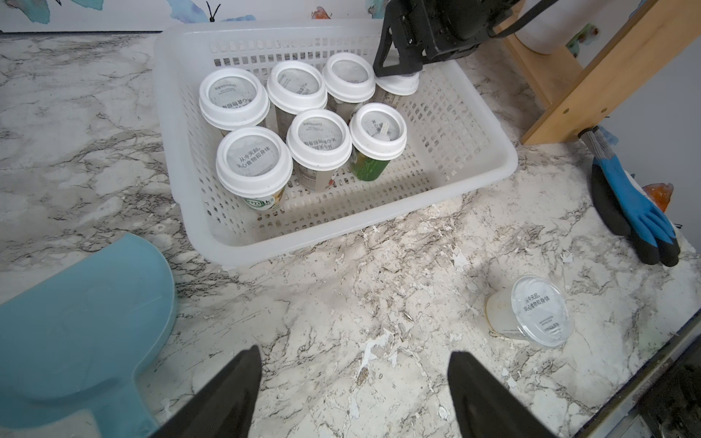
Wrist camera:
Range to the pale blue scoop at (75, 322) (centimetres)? 22.5 cm
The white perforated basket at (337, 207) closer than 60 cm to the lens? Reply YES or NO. YES
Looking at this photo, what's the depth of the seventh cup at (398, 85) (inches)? 12.5 in
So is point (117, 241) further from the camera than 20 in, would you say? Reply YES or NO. NO
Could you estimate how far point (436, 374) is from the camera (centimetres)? 27.5 cm
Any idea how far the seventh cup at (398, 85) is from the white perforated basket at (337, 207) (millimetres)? 169 mm
